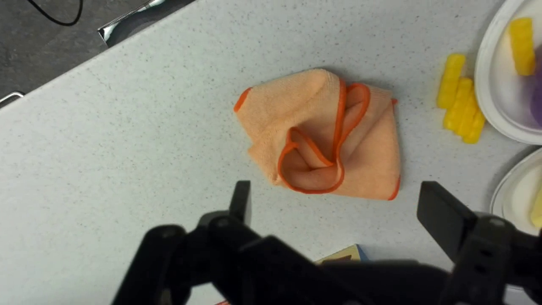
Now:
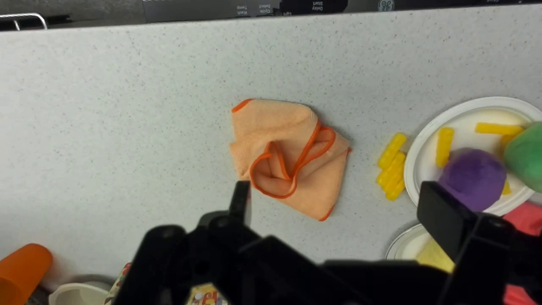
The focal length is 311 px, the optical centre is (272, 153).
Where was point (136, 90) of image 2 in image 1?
[125, 129]
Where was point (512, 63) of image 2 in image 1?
out of view
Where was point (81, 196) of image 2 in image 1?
[124, 260]
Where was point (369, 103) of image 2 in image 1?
[398, 32]
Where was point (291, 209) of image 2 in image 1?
[349, 198]
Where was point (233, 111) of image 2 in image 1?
[235, 110]
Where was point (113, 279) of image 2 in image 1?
out of view
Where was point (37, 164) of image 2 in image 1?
[69, 244]
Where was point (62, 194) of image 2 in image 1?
[105, 265]
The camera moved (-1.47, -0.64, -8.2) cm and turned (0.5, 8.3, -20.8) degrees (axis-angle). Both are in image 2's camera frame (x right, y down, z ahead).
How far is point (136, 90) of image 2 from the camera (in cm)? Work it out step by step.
In image 1: (125, 129)
Lens distortion: small
Without the rotation = (125, 129) rotated by (-0.5, -8.3, 20.8) degrees = (86, 67)
Parallax in x = 86 − 136 = -50 px
Pixels from centre = 86 − 272 = -186 px
Depth = (focal length × move right − pixels from centre × move ahead) / parallax = (311 × (-1.47) − (-186) × (-8.2)) / (-50) = (-457.17 − 1525.2) / (-50) = -1982.37 / (-50) = 39.6 cm
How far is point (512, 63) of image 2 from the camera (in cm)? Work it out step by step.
In image 1: out of view, so can't triangulate
Estimated depth ≈ 35.8 cm
